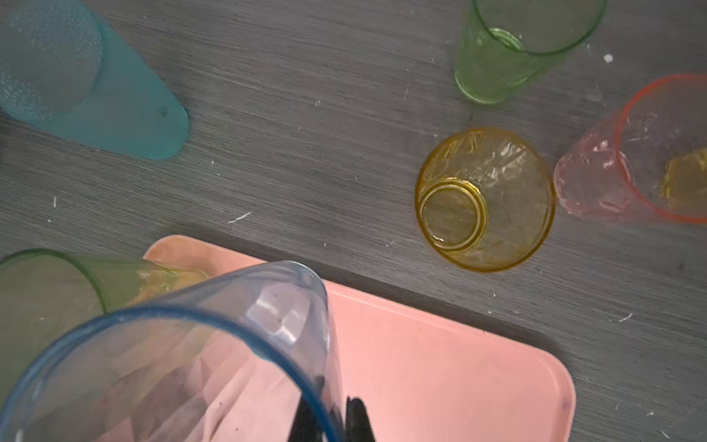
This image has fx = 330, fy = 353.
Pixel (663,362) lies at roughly 26.9 centimetres from the camera.
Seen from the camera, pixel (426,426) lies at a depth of 27.2 centimetres.
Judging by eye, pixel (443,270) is 28.6 centimetres from the camera.
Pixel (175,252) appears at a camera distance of 29.6 centimetres.
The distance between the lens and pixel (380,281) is 28.8 centimetres.
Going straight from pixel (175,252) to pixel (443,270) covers 24.3 centimetres.
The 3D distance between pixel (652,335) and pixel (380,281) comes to 22.9 centimetres.
